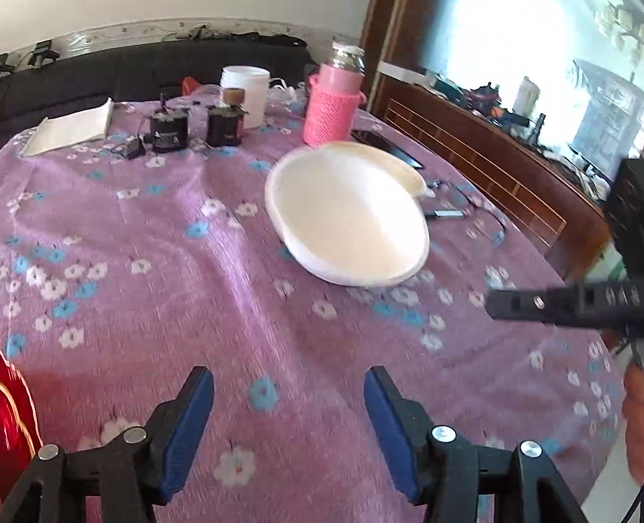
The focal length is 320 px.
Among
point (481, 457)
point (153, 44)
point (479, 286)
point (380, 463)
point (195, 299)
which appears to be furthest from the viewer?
point (153, 44)

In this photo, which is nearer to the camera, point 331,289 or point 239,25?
point 331,289

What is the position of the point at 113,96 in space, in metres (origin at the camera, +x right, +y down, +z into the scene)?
(-0.894, -0.770, 1.037)

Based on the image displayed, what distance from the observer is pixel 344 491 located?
146 millimetres

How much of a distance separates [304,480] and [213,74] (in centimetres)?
157.0

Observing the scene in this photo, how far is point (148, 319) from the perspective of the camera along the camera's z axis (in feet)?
0.667

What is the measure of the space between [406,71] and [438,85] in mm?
154

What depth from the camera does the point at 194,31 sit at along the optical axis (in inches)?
46.87

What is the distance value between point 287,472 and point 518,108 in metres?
1.387

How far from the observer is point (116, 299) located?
0.677 ft

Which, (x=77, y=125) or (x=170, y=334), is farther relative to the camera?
(x=77, y=125)

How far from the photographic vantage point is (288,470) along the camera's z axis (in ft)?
0.493

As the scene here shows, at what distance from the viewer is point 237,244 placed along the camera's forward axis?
259mm

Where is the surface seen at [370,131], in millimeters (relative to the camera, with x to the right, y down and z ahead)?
(107, -277, 626)

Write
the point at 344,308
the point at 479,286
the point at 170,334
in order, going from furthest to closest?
the point at 479,286 > the point at 344,308 > the point at 170,334

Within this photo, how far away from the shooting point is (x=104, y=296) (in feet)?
0.671

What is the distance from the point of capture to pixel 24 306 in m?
0.171

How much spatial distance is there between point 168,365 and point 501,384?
0.273 meters

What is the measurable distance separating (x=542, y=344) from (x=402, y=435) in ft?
1.047

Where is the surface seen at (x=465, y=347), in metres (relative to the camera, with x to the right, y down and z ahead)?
(0.132, 0.075, 0.257)

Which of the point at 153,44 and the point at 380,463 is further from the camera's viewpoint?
the point at 153,44

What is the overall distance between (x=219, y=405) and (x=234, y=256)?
12.4cm

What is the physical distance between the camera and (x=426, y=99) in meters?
1.158
